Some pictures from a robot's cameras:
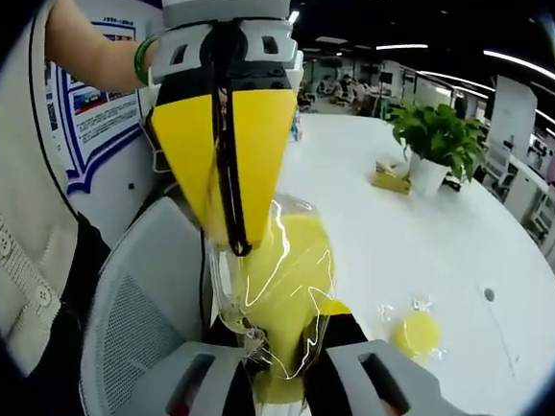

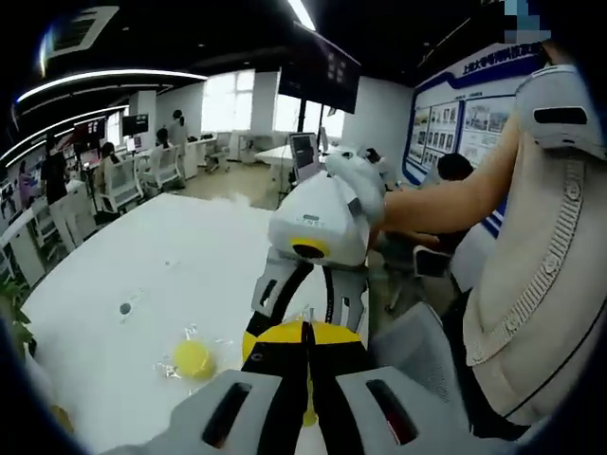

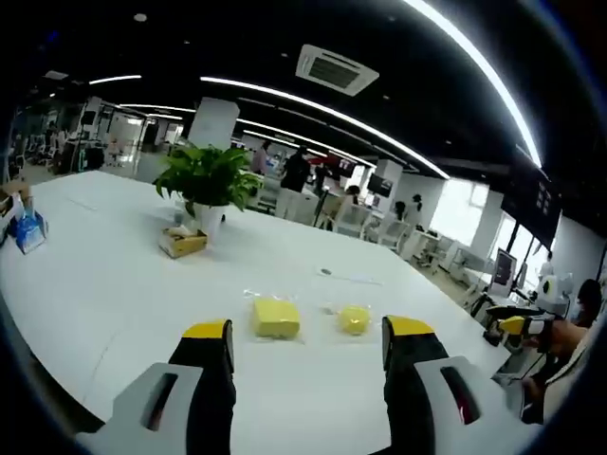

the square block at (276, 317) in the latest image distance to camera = 36 cm
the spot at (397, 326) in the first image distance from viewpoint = 26 cm
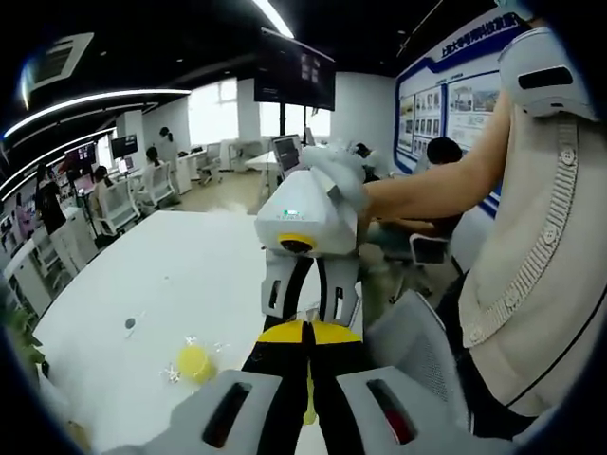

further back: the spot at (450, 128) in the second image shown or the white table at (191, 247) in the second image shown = the spot at (450, 128) in the second image shown
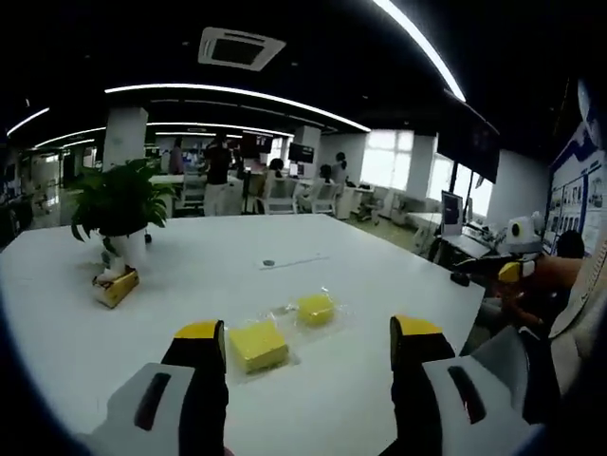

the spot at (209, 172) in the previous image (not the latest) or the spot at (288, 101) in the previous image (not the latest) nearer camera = the spot at (288, 101) in the previous image (not the latest)
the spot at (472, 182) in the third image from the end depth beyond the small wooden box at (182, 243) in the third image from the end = 363 cm
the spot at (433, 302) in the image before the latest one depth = 135 cm
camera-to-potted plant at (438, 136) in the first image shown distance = 41 cm
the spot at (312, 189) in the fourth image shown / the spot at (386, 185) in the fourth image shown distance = 14 cm
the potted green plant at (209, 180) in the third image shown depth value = 54 cm
